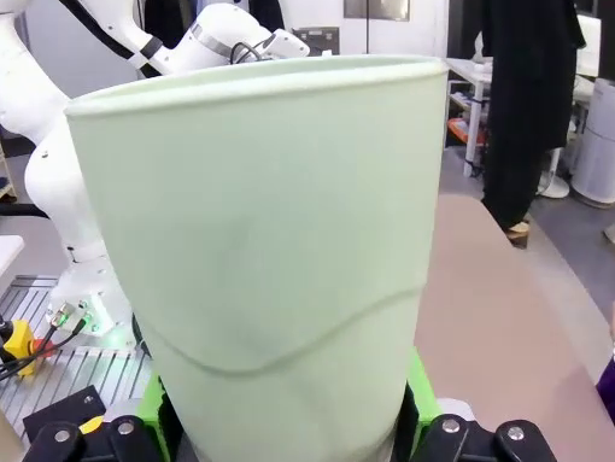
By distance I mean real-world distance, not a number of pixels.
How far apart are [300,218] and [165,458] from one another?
85 millimetres

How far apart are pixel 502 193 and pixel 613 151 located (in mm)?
1039

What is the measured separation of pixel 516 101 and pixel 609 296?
108.4 centimetres

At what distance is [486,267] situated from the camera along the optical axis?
0.704 metres

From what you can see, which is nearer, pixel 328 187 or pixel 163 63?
pixel 328 187

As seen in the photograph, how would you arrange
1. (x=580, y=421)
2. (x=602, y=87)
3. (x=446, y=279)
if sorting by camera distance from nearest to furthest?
(x=580, y=421)
(x=446, y=279)
(x=602, y=87)

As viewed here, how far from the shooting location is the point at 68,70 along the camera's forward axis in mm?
3402

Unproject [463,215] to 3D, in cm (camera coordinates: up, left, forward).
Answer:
(3.3, -31.7, 85.1)

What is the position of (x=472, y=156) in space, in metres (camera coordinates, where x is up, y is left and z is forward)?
(0.524, -1.152, 2.889)

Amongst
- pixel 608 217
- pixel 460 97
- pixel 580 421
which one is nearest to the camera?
pixel 580 421

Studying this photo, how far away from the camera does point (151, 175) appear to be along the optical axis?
6.2 cm

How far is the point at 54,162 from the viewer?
1.795 feet

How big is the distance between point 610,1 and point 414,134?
5033 mm

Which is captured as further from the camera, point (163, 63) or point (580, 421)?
point (163, 63)

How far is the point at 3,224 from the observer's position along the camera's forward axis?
8.434ft

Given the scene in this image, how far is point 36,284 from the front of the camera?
2.947ft

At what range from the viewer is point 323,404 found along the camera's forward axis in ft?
0.287

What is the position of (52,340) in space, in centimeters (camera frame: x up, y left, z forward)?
(-20.4, 47.6, 70.5)

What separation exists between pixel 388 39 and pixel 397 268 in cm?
408.1

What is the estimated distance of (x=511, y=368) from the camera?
51.6 cm

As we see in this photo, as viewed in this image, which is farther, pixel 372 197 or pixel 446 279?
pixel 446 279

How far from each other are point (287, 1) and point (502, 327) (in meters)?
3.589

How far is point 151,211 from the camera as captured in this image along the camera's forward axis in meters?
0.065
